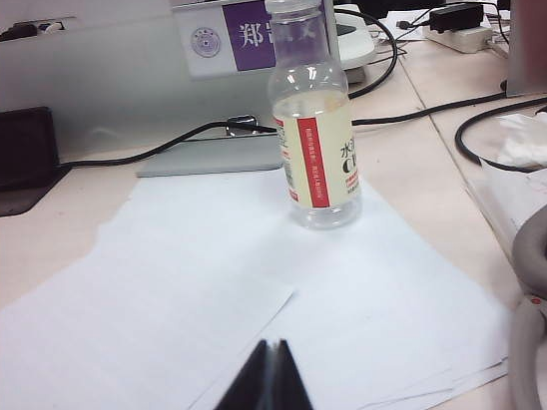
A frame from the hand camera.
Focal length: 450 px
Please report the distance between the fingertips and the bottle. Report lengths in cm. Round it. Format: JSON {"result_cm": 26}
